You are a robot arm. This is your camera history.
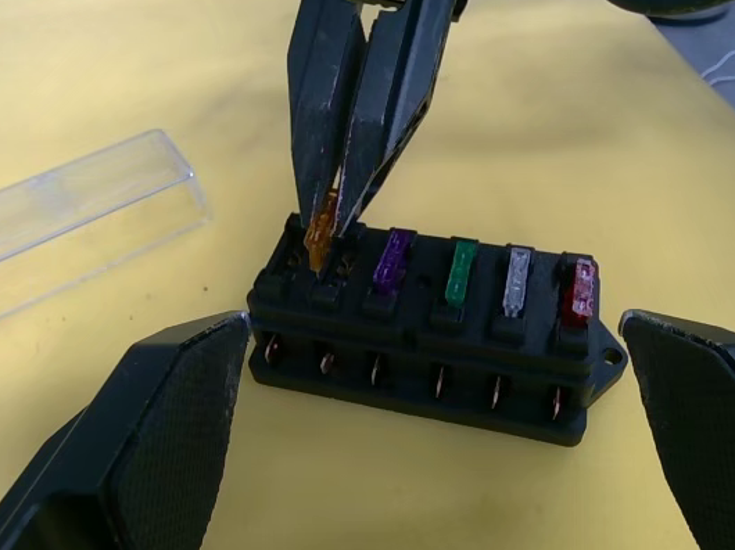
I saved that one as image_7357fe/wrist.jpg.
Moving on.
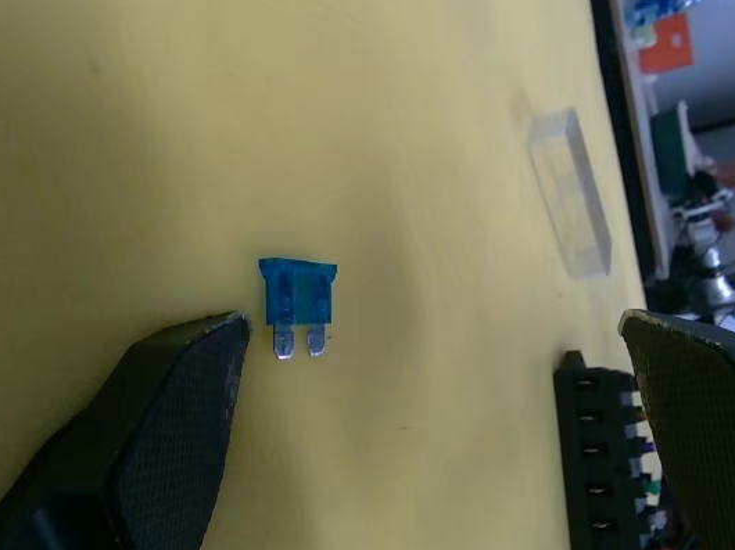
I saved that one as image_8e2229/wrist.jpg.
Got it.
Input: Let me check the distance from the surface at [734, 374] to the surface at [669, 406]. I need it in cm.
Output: About 1.7 cm.
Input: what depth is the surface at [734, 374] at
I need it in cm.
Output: About 6.6 cm.
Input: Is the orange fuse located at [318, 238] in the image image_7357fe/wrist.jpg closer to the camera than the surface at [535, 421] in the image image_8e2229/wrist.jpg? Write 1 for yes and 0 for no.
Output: 1
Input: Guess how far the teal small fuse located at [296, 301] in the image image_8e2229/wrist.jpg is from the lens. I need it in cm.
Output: About 10.6 cm.
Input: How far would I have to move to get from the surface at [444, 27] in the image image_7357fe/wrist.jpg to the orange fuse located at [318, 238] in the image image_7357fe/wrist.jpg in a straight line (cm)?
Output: About 5.8 cm.
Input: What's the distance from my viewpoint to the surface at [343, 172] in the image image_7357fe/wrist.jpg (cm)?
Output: About 13.1 cm.
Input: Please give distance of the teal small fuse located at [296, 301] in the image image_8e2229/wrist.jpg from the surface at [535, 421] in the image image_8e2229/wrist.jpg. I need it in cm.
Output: About 15.8 cm.
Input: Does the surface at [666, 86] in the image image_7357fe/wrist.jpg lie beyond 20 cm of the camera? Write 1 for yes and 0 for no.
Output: 1
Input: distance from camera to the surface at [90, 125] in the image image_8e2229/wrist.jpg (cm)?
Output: About 8.0 cm.
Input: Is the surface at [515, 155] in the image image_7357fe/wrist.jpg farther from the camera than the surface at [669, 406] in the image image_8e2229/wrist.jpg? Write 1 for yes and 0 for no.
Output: 1
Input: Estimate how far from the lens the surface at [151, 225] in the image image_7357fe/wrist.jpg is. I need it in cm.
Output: About 20.8 cm.
